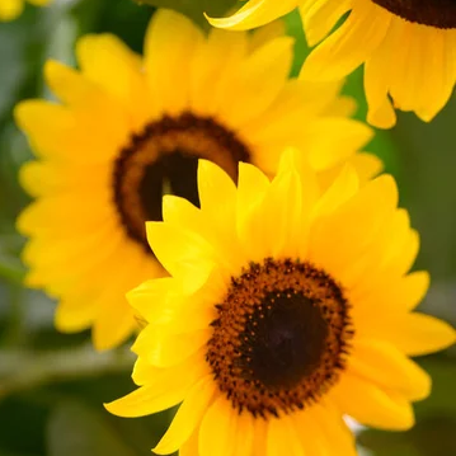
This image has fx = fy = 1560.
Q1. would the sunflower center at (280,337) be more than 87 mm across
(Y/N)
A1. N.

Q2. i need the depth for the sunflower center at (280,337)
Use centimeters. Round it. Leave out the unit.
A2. 59

